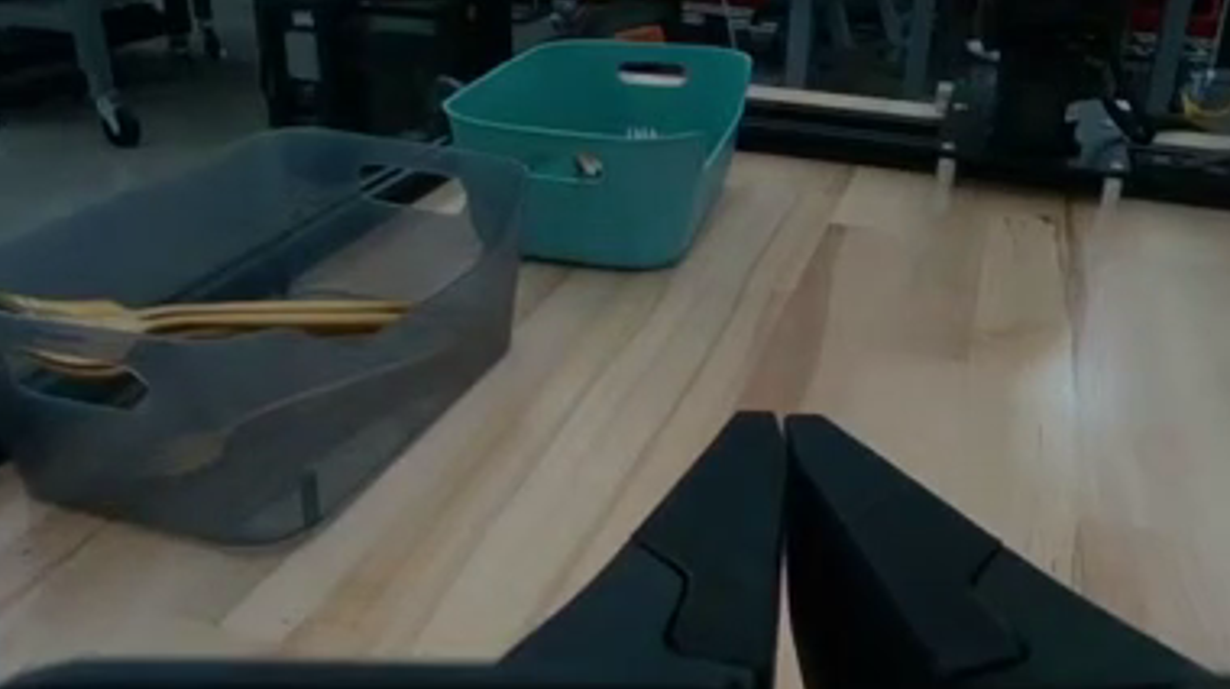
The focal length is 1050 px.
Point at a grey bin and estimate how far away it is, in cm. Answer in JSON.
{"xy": [221, 448], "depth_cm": 32.1}
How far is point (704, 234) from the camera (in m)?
0.615
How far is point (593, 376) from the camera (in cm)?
46.2
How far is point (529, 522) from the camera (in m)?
0.369
